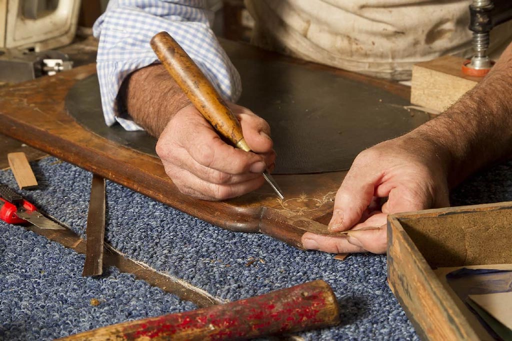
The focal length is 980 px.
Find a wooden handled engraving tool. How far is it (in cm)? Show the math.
Location: (201, 93)
Edges: (155, 35), (283, 197)
Size in the image = sqrt((283 - 155)^2 + (197 - 35)^2) = 206 px
Real size ≈ 22.4 cm
Distance = focal length * real size / size in the image = 980 * 22.4 / 206 = 106.6 cm
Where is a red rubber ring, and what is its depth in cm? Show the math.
Location: (474, 70)
Edges: (462, 68), (489, 70)
Size in the image = sqrt((489 - 462)^2 + (70 - 68)^2) = 27 px
Real size ≈ 3.6 cm
Distance = focal length * real size / size in the image = 980 * 3.6 / 27 = 130.7 cm
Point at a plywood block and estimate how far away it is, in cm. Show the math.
Location: (440, 83)
Edges: (410, 92), (481, 77)
Size in the image = sqrt((481 - 410)^2 + (92 - 77)^2) = 73 px
Real size ≈ 9.7 cm
Distance = focal length * real size / size in the image = 980 * 9.7 / 73 = 130.2 cm
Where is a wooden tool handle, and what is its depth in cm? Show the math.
Location: (233, 319)
Edges: (61, 339), (336, 304)
Size in the image = sqrt((336 - 61)^2 + (339 - 304)^2) = 277 px
Real size ≈ 25.0 cm
Distance = focal length * real size / size in the image = 980 * 25.0 / 277 = 88.4 cm
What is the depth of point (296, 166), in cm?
116.0
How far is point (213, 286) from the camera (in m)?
0.97
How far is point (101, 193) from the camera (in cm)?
115.5
